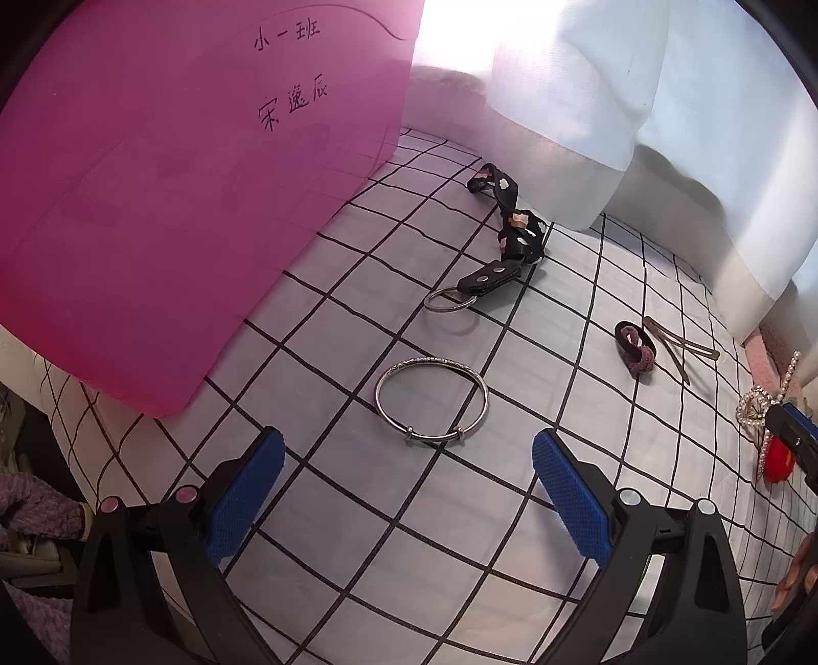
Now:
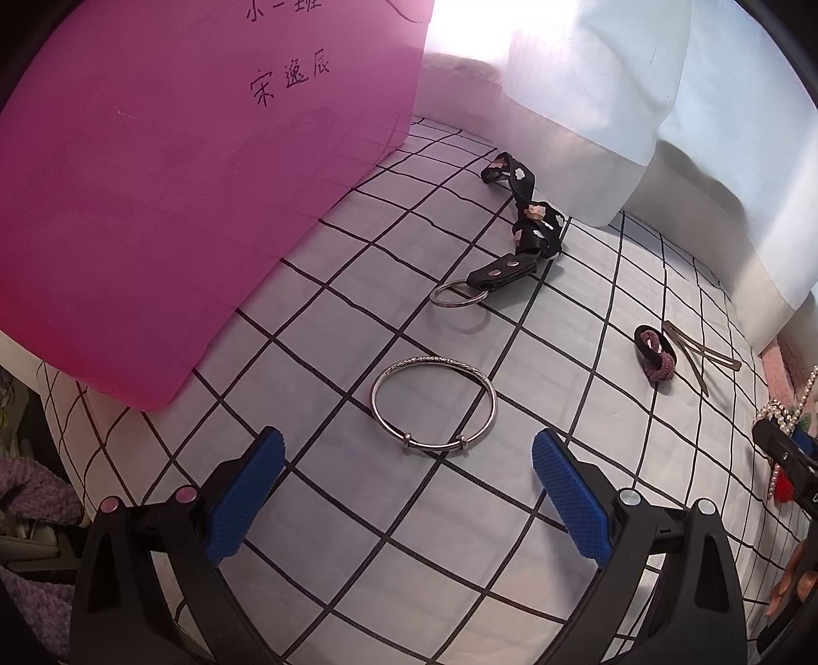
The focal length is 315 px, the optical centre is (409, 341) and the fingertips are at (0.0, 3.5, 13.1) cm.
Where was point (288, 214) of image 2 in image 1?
[289, 228]
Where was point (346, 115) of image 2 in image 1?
[339, 129]
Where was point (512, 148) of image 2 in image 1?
[496, 158]
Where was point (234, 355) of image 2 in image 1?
[244, 363]
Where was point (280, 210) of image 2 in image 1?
[283, 225]
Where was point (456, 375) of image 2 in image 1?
[451, 374]
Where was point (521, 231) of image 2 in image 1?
[506, 239]
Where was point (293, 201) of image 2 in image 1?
[293, 215]
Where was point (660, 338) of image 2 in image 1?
[640, 333]
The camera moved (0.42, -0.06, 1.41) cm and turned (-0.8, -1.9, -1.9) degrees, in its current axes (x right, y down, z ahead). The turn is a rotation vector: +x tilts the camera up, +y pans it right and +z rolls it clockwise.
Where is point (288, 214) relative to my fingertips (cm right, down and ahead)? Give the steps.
In image 1: (289, 228)
Lens distortion: too large to triangulate
Depth by eye ≈ 14.5 cm
Right of the camera ≈ -6.3 cm
Down from the camera ≈ -6.6 cm
From the fingertips = (right, down, depth) - fingertips = (-6.3, -6.6, 14.5) - (0.0, 3.5, 13.1) = (-6.3, -10.1, 1.4) cm
Would closing now pinch that exact spot? no
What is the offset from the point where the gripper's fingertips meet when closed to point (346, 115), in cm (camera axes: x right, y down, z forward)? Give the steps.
In image 1: (339, 129)
Lens distortion: too large to triangulate
Depth by eye ≈ 13.8 cm
Right of the camera ≈ -3.5 cm
Down from the camera ≈ -12.4 cm
From the fingertips = (right, down, depth) - fingertips = (-3.5, -12.4, 13.8) - (0.0, 3.5, 13.1) = (-3.5, -15.9, 0.7) cm
Would closing now pinch that exact spot? no
